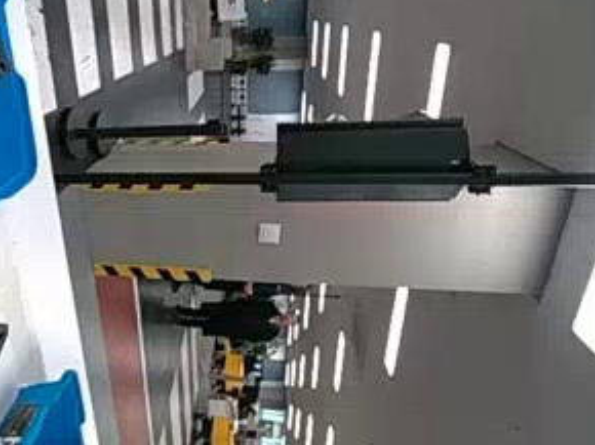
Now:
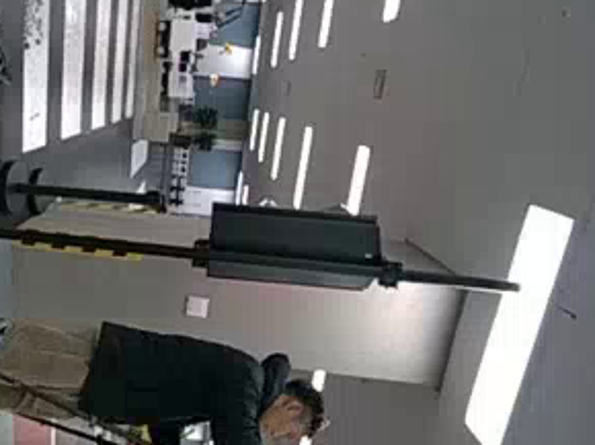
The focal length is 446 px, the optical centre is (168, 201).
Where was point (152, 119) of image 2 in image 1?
[205, 48]
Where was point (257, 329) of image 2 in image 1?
[336, 250]
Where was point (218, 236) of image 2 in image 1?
[285, 158]
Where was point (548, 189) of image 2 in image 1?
out of view
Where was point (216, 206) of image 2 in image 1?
[281, 127]
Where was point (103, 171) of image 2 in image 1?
[161, 107]
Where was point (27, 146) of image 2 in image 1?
[82, 91]
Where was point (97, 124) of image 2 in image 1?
[149, 60]
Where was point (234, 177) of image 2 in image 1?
[297, 98]
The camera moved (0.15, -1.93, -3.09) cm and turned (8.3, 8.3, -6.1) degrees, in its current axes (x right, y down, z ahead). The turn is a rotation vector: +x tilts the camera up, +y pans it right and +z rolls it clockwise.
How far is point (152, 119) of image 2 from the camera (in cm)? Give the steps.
Match in image 1: (205, 48)
Lens distortion: small
With the camera's turn undone = (205, 48) rotated by (-8.3, -8.3, 6.1) degrees = (152, 119)
Disparity in x = 152 - 152 = 0 px, too small to triangulate
Depth: about 791.2 cm
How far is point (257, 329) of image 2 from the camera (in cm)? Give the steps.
Match in image 1: (336, 250)
Lens distortion: small
With the camera's turn undone = (336, 250) rotated by (-8.3, -8.3, 6.1) degrees = (260, 328)
Disparity in x = 260 - 257 = 3 px, too small to triangulate
Depth: about 271.6 cm
